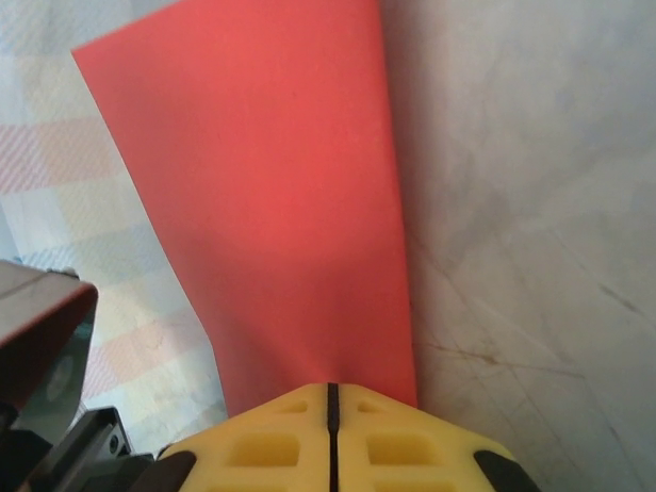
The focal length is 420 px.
Query: Judge whether the point at (x=448, y=404) lies more than 20 centimetres away from the camera. Yes or no?
Result: No
Query: Camera distance of the point at (x=112, y=334)? No need to be exact. Say it as you would aloud.
Result: Twenty-eight centimetres
Query: distance from camera to the point at (x=157, y=292)? No need to be exact. Say it as you would aloud.
Result: Nineteen centimetres
Query: Seen from the camera, which is farther off, the point at (x=253, y=484) or the point at (x=120, y=33)?
Result: The point at (x=120, y=33)
Query: So how far is the point at (x=120, y=33) from the point at (x=112, y=334)? No need to be exact. Say it as you would aloud.
Result: Twenty-two centimetres
Query: Please give distance of the point at (x=253, y=484) from the point at (x=157, y=292). No need to be exact. Say it as you would aloud.
Result: Fifteen centimetres
Query: How far are the point at (x=259, y=463) and the point at (x=379, y=208) from each other? No need to be exact. Say it as you would aloud.
Result: Five centimetres
Query: Let me know the depth of the point at (x=379, y=208). No need to be exact. Say it as you would aloud.
Result: Eight centimetres
